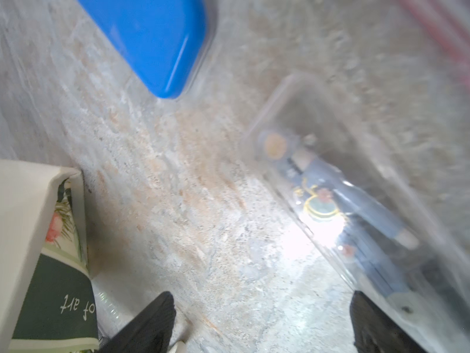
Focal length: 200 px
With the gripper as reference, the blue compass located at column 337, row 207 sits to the right.
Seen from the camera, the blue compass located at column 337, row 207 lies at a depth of ten centimetres.
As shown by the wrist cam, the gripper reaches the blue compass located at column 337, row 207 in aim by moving up.
